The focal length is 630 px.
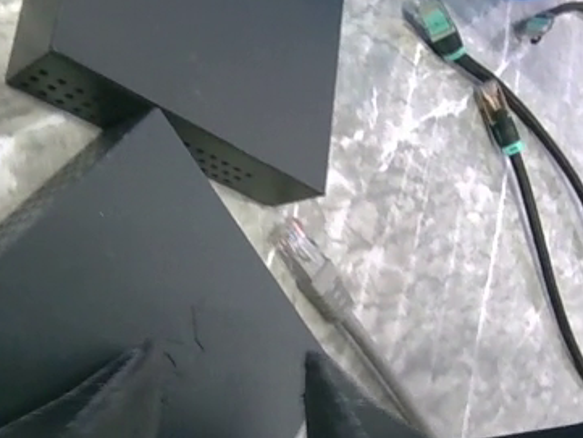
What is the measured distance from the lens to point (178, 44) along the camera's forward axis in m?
0.172

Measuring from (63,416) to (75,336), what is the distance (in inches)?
1.69

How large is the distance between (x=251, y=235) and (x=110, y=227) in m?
0.076

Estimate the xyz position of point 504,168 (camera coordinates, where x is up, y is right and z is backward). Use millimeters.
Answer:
(29, 126, -387)

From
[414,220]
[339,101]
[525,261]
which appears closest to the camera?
[339,101]

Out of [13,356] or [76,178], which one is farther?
[76,178]

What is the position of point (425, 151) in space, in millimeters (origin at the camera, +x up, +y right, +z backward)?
(32, 65, -318)

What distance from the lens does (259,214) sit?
22.2 centimetres

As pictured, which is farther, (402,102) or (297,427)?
(402,102)

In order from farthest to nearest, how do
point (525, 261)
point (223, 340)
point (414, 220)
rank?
point (525, 261)
point (414, 220)
point (223, 340)

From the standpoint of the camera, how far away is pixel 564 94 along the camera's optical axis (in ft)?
1.602

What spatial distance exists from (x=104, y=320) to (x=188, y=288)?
27 millimetres

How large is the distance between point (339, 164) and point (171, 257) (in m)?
0.119

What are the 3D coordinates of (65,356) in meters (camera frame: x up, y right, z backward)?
(-0.030, -0.049, -0.132)

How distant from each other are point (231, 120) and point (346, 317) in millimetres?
102

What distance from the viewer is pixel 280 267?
0.745ft

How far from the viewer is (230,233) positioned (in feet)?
0.577

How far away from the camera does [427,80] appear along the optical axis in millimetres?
329

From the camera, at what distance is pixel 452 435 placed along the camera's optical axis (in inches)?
11.93

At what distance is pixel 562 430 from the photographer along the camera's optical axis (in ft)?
0.507

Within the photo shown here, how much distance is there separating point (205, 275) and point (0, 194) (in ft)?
0.181

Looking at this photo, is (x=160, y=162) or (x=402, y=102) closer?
(x=160, y=162)

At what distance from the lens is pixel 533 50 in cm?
44.8
